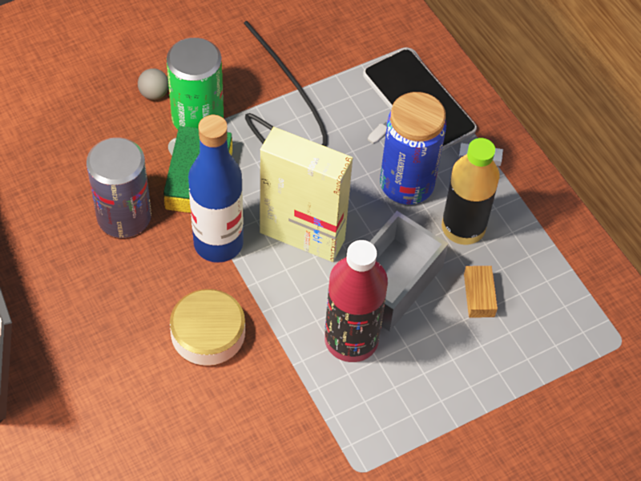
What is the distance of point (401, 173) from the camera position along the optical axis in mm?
1631

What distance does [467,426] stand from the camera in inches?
60.43

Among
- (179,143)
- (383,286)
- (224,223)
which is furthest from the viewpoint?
(179,143)

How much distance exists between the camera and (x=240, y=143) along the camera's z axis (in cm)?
172.8

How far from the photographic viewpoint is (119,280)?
5.305ft

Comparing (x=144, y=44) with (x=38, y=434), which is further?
(x=144, y=44)

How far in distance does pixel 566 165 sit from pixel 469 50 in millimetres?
344

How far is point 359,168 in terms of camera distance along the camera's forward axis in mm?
1715

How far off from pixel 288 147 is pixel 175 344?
0.845 ft

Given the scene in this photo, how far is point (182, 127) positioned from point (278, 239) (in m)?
0.187

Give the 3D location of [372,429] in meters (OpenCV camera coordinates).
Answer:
(0.059, 0.210, 1.528)

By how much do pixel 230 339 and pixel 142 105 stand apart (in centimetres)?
37.7

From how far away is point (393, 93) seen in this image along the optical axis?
177.0 cm

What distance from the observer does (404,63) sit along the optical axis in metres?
1.797

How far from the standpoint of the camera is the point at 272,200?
5.202ft

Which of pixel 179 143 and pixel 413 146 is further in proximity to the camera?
pixel 179 143

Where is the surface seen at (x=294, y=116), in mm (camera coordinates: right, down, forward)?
(-33, -159, 1754)

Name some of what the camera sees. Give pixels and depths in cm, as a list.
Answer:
- box [304, 193]: 154.6 cm
- can [207, 327]: 154.9 cm
